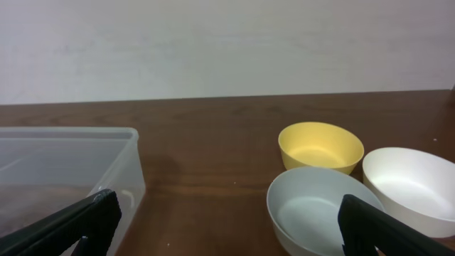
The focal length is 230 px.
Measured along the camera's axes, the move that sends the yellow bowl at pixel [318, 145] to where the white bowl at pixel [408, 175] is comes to 9 cm right, 4 cm down and 8 cm back.
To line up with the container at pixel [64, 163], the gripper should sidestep left.
